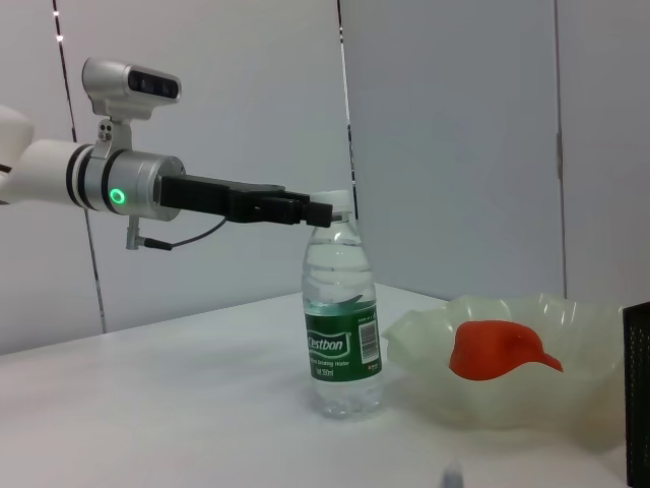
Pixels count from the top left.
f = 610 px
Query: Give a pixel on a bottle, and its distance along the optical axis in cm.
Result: column 340, row 323, 47.4 cm
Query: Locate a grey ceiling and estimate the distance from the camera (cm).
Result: I can't find the grey ceiling in this picture.
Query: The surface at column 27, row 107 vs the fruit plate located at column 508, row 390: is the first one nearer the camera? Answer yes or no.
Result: no
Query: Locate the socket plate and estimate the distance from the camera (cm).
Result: I can't answer that: there isn't a socket plate in the photo.
